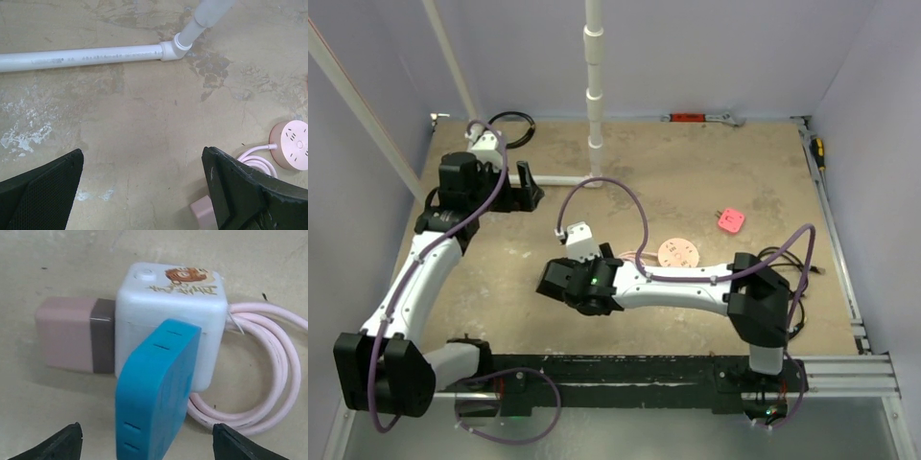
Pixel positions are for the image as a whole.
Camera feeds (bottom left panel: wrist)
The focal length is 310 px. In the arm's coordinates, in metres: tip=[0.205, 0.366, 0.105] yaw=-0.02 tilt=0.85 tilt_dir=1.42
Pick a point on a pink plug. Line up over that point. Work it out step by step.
Pink plug: pixel (65, 333)
Spot straight below the gripper: (147, 432)
Error right in the picture ≈ -0.042 m
Error up in the picture ≈ 0.051 m
Picture right, in the arm's axes = (cos(yaw), sin(yaw)) = (cos(-0.02), sin(-0.02)) = (1.000, -0.020)
Picture up, in the arm's axes = (-sin(yaw), cos(yaw)) = (0.020, 1.000)
Move = error right × picture right + error up × picture up = -0.042 × (1.000, -0.020) + 0.051 × (0.020, 1.000) = (-0.041, 0.052) m
New position = tip + move = (0.205, 0.366) + (-0.041, 0.052) = (0.164, 0.418) m
Length of the move = √((-0.041)² + 0.052²) = 0.066 m
Lined up before moving (within 0.02 m)? 0.066 ≥ 0.02, so no
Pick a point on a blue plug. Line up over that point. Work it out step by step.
Blue plug: pixel (154, 395)
Spot straight below the gripper: (147, 432)
Error right in the picture ≈ -0.002 m
Error up in the picture ≈ 0.019 m
Picture right, in the arm's axes = (cos(yaw), sin(yaw)) = (cos(-0.02), sin(-0.02)) = (1.000, -0.020)
Picture up, in the arm's axes = (-sin(yaw), cos(yaw)) = (0.020, 1.000)
Move = error right × picture right + error up × picture up = -0.002 × (1.000, -0.020) + 0.019 × (0.020, 1.000) = (-0.002, 0.019) m
New position = tip + move = (0.205, 0.366) + (-0.002, 0.019) = (0.203, 0.385) m
Length of the move = √((-0.002)² + 0.019²) = 0.019 m
Lined up before moving (within 0.02 m)? 0.019 < 0.02, so yes
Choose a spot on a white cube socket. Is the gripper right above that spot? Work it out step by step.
White cube socket: pixel (167, 303)
Spot straight below the gripper: (147, 432)
Error right in the picture ≈ 0.009 m
Error up in the picture ≈ 0.062 m
Picture right, in the arm's axes = (cos(yaw), sin(yaw)) = (cos(-0.02), sin(-0.02)) = (1.000, -0.020)
Picture up, in the arm's axes = (-sin(yaw), cos(yaw)) = (0.020, 1.000)
Move = error right × picture right + error up × picture up = 0.009 × (1.000, -0.020) + 0.062 × (0.020, 1.000) = (0.010, 0.062) m
New position = tip + move = (0.205, 0.366) + (0.010, 0.062) = (0.215, 0.428) m
Length of the move = √(0.010² + 0.062²) = 0.063 m
Lined up (within 0.02 m)? 0.063 ≥ 0.02, so no
